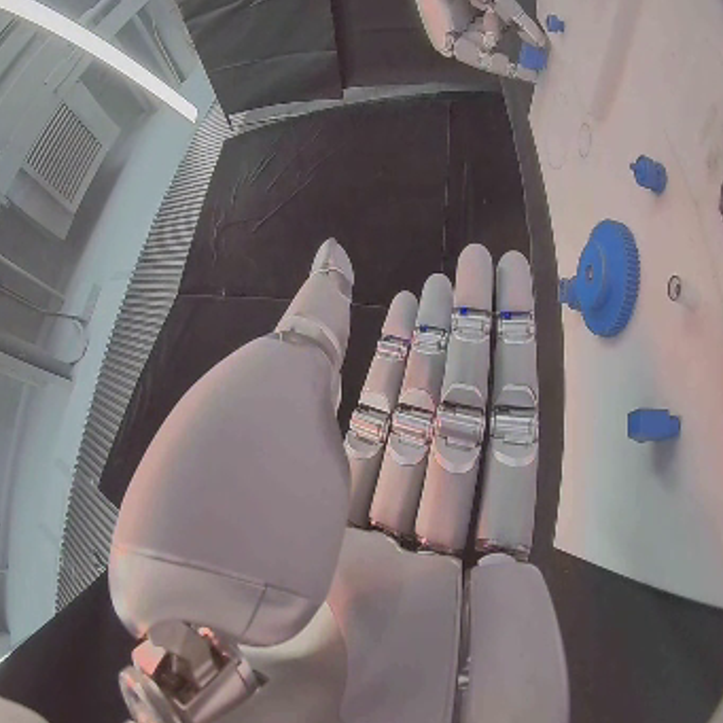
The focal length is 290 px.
distance from camera to pixel <255, 56> - 91 cm.
pixel <412, 200> / pixel <236, 263> distance - 65 cm.
pixel <412, 200> camera range - 85 cm.
